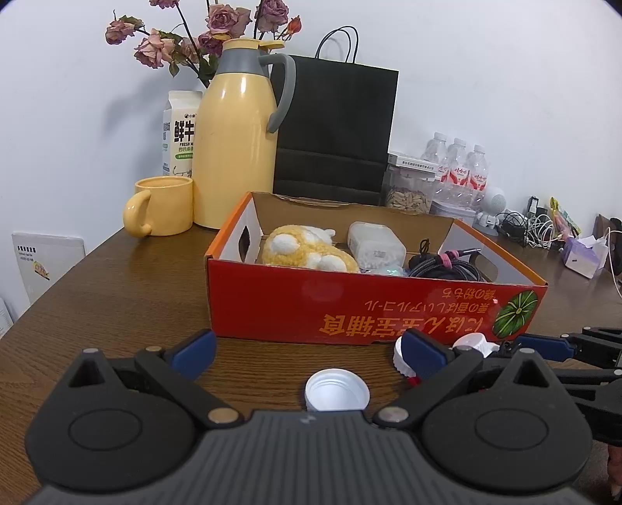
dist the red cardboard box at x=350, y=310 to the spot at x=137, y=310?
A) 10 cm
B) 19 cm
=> B
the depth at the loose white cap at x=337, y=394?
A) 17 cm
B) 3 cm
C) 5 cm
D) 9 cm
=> A
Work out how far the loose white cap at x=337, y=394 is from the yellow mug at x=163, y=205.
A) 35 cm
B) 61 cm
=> A
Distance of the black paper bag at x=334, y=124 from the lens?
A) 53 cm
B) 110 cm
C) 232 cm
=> A
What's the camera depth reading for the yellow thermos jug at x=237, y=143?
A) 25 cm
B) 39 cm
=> B
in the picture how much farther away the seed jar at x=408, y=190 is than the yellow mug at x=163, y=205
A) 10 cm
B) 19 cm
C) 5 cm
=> B
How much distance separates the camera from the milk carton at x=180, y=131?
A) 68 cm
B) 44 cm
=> B
